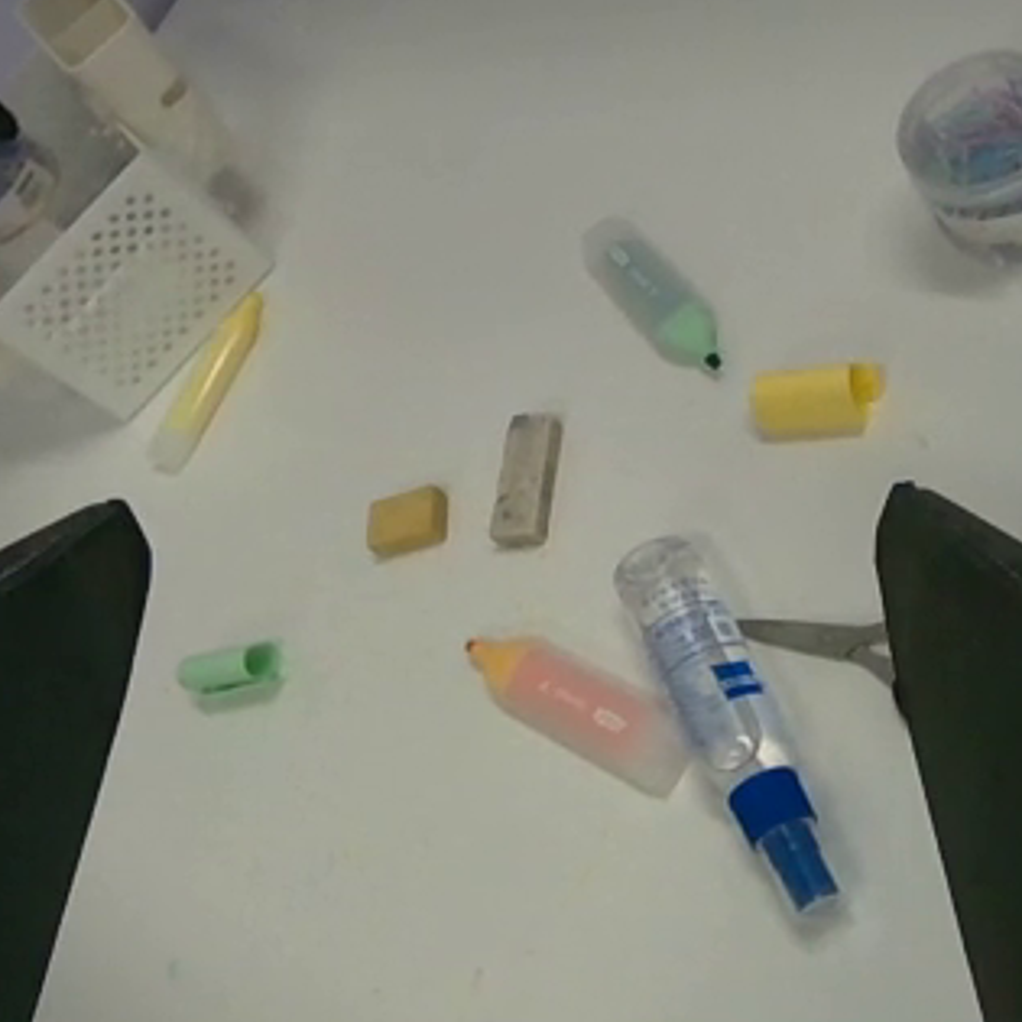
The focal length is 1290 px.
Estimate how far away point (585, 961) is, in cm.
40.4
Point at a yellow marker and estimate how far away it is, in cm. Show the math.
Pixel: (212, 374)
Edge pixels: (160, 470), (256, 294)
Size in the image = √((256 − 160)² + (470 − 294)²) = 200 px
Real size ≈ 10.4 cm
Depth = focal length × real size ÷ size in the image = 1290 × 10.4 ÷ 200 = 67.1 cm
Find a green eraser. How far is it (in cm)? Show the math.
Pixel: (228, 669)
Edge pixels: (181, 681), (279, 662)
Size in the image = √((279 − 181)² + (681 − 662)²) = 100 px
Real size ≈ 4.4 cm
Depth = focal length × real size ÷ size in the image = 1290 × 4.4 ÷ 100 = 56.8 cm
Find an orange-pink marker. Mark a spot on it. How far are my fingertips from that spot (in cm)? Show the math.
Where the fingertips would meet: pixel (509, 520), depth ≈ 14.9 cm
Orange-pink marker: pixel (595, 715), depth ≈ 43.9 cm
Forward = object depth − fingertip depth = 43.9 − 14.9 = 29.0 cm
Right of the fingertips ≈ 1.9 cm
Down from the fingertips ≈ 10.4 cm
Straight-line distance = √(forward² + right² + down²) = √(29.0² + 1.9² + 10.4²) = 30.9 cm
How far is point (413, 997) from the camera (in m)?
0.428
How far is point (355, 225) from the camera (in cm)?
67.6
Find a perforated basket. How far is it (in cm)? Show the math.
Pixel: (147, 270)
Edge pixels: (50, 375), (211, 205)
Size in the image = √((211 − 50)² + (375 − 205)²) = 234 px
Real size ≈ 11.9 cm
Depth = focal length × real size ÷ size in the image = 1290 × 11.9 ÷ 234 = 65.6 cm
